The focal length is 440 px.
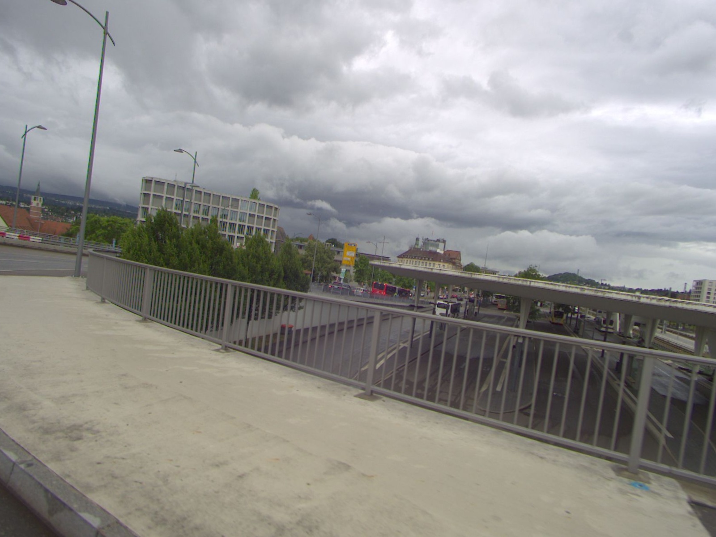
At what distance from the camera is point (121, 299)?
874 cm

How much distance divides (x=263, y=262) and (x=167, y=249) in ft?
38.0

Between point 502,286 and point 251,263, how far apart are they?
16.3m

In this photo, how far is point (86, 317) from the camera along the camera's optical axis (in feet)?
25.4

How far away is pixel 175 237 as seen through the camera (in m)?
19.4

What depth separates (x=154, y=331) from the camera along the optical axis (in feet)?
23.6

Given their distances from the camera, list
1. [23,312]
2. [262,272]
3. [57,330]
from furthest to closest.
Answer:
1. [262,272]
2. [23,312]
3. [57,330]

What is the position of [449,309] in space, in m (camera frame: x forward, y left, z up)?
(75.46, -15.78, -6.84)

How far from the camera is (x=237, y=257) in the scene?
30.8 meters

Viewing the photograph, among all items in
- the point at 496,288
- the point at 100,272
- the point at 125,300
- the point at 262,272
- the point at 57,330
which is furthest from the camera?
the point at 262,272

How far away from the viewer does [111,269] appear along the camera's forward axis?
9.32m

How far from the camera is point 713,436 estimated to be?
1092 inches

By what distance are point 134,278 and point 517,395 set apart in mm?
28338

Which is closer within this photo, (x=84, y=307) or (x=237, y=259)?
(x=84, y=307)

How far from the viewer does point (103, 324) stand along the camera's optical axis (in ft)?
24.0

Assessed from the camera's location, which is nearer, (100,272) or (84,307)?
(84,307)

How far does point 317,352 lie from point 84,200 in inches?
934

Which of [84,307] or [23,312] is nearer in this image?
[23,312]

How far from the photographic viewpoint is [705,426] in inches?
1171

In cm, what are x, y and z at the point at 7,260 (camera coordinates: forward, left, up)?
(2133, 1695, 36)

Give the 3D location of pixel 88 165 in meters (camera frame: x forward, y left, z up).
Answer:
(14.69, 8.94, 3.28)

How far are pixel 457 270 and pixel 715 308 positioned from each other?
1359 centimetres

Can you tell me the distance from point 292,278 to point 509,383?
18.8 m
